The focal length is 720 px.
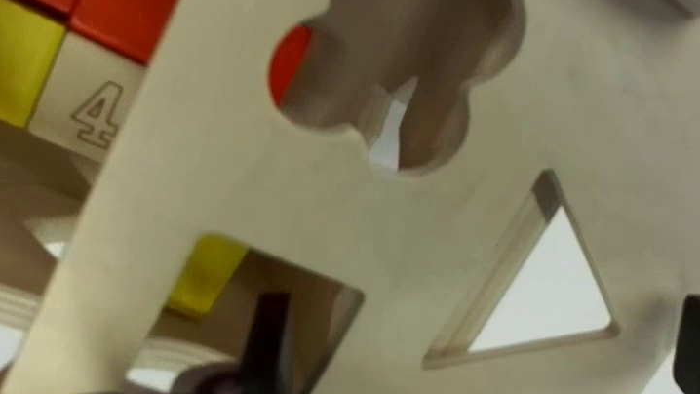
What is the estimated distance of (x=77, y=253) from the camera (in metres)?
0.13

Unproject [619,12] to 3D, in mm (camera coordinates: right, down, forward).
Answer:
(51, -35, 138)

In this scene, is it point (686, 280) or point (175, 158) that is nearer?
point (175, 158)

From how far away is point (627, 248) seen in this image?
0.15 metres

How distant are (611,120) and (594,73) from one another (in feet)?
0.04

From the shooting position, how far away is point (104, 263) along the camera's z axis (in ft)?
0.43

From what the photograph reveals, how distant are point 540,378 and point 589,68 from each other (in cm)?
6.9

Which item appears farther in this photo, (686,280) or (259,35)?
(686,280)

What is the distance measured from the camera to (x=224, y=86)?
127 mm

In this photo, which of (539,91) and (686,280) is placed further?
(686,280)

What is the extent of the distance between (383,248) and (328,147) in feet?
0.08

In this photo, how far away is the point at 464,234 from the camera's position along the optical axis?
14.5 centimetres

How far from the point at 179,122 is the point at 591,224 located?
0.09 meters

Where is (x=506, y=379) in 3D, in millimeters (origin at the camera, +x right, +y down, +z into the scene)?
(35, 41, 158)

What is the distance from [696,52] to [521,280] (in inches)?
6.90

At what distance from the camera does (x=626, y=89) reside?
14.3 cm

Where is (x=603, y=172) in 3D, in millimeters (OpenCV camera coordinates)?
(52, -5, 148)

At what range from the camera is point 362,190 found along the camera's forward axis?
13.8 centimetres

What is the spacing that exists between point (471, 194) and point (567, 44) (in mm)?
34

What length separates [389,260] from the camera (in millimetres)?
143

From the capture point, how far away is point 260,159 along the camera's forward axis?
0.13m
